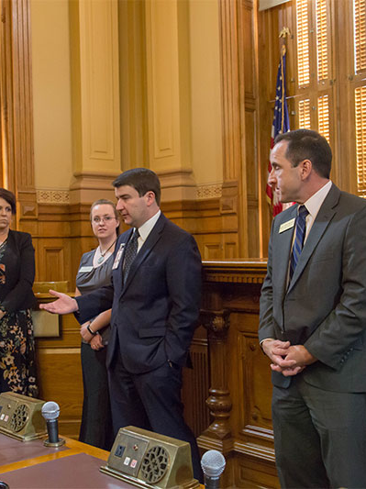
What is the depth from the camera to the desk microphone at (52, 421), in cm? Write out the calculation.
Opposite edges: (49, 401), (54, 446)
Physical size across the line of sight ≈ 11.6 cm
Size in the image = √((54 − 49)² + (446 − 401)²) = 45 px
Focal length ≈ 610 px
Depth = focal length × physical size ÷ size in the image = 610 × 11.6 ÷ 45 = 157.2 cm
